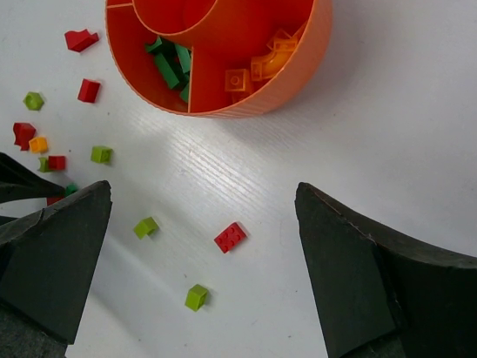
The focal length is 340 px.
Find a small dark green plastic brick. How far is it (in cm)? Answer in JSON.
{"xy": [34, 101], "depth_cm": 40.4}
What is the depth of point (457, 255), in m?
0.07
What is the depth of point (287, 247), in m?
0.28
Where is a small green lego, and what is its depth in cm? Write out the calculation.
Pixel: (198, 293)
Edges: (190, 307), (202, 286)
Size in the image = √((202 - 190)² + (307 - 286)²) = 24 px
Real size ≈ 2.1 cm
Depth = focal length × real size / size in the image = 340 × 2.1 / 24 = 29.8 cm
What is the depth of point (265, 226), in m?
0.29
